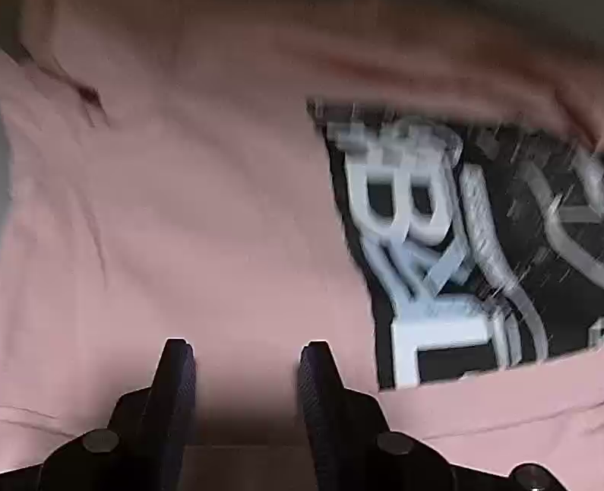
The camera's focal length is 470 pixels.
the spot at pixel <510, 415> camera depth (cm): 13.9
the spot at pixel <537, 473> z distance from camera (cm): 7.4
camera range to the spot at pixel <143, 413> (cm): 8.8
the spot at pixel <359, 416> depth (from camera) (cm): 9.4
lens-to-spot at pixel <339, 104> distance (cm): 22.5
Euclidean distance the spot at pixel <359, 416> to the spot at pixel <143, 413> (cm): 4.5
